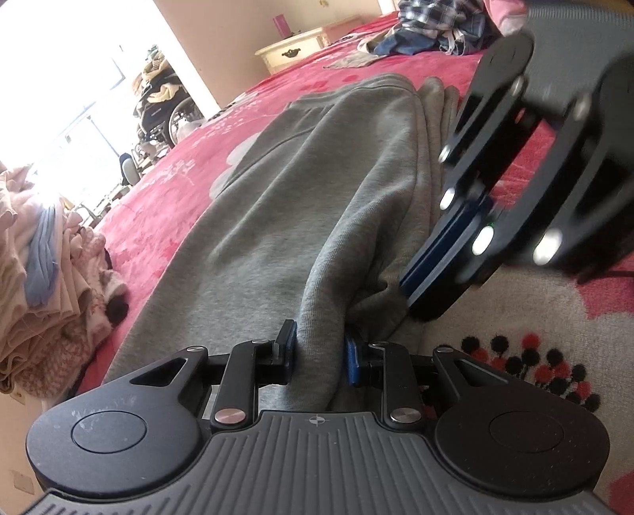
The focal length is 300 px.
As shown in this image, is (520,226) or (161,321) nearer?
(520,226)

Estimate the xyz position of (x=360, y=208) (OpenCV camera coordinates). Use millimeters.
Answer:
(26, -32, 178)

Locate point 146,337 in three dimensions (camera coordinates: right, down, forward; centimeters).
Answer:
(-13.5, 6.0, 20.2)

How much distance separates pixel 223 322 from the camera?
20.2 centimetres

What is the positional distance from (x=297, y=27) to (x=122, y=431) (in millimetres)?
2144

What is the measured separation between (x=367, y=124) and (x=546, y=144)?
0.181 metres

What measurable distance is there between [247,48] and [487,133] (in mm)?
1958

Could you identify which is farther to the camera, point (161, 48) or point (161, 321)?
point (161, 48)

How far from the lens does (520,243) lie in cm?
8.2

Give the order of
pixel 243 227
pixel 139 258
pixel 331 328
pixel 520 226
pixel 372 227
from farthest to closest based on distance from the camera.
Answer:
pixel 139 258
pixel 243 227
pixel 372 227
pixel 331 328
pixel 520 226

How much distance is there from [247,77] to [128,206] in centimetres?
144.0

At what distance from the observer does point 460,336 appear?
15.2 centimetres

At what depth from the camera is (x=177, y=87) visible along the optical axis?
1610 mm

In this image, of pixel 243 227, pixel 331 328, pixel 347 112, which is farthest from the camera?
pixel 347 112

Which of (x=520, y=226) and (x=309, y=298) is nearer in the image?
(x=520, y=226)

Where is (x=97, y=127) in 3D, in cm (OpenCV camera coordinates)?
(-226.6, -137.8, 219.6)

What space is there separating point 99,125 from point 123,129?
0.942 ft

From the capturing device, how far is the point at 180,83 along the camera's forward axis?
1.613m

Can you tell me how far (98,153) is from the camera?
7.568 ft

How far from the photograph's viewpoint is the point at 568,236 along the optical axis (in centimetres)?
6.2

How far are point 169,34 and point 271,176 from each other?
176.9 cm

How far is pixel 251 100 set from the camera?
2.284ft

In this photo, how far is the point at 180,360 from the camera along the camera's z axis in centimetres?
8.9
